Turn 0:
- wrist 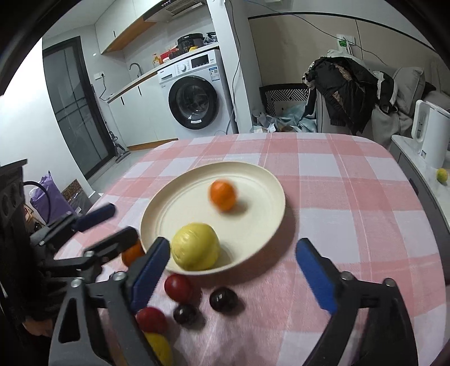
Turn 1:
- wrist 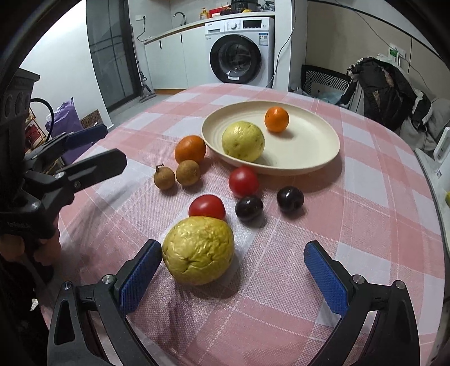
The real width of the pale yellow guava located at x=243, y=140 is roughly 4.8 cm.
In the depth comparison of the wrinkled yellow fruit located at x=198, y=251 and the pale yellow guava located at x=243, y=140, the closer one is the wrinkled yellow fruit.
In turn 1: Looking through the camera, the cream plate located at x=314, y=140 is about 22.9 cm away.
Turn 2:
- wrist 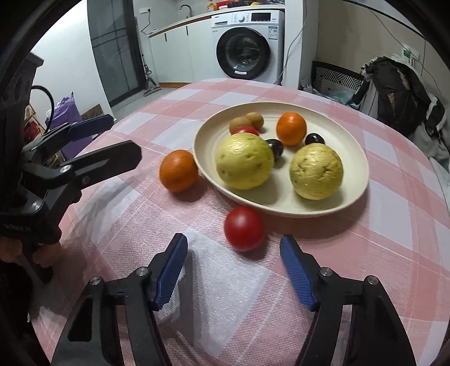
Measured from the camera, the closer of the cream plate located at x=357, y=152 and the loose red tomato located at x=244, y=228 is the loose red tomato.
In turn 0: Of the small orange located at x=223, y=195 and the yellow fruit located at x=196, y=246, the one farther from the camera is the small orange.
